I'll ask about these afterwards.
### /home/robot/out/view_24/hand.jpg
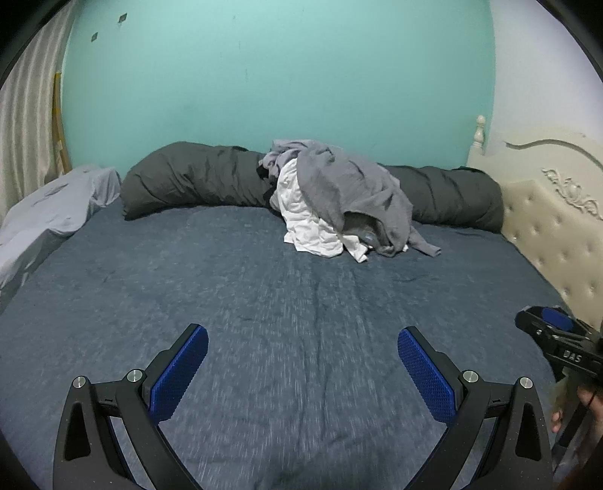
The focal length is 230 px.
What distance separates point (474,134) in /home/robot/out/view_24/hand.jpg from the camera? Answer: about 91.1 centimetres
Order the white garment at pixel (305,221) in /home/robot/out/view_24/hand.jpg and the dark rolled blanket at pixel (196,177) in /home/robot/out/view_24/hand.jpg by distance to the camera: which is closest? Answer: the white garment
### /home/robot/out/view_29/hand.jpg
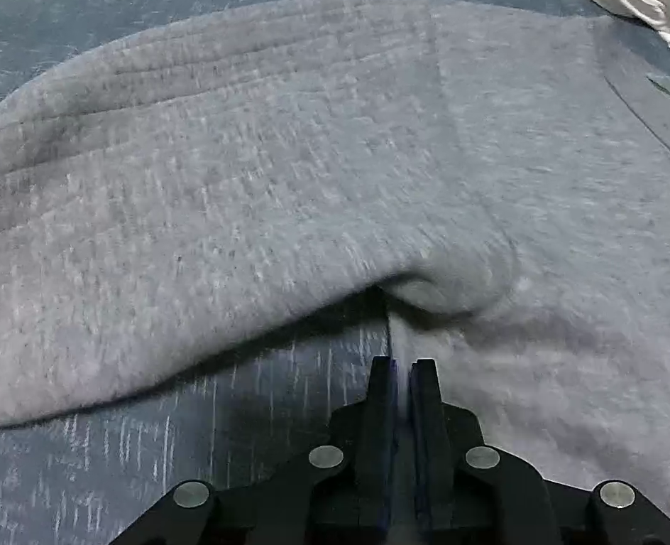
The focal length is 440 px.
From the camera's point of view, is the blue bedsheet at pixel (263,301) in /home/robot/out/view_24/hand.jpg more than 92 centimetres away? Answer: no
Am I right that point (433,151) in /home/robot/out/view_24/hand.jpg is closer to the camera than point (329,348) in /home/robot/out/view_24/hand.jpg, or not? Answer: no
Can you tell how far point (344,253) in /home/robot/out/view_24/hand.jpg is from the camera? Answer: about 66.7 centimetres
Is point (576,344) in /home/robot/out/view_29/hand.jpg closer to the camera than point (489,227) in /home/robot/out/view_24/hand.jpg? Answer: yes
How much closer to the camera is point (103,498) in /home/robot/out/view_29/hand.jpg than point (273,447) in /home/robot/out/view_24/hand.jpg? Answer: 13.8 centimetres
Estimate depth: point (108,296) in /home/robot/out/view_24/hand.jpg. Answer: about 42.7 centimetres
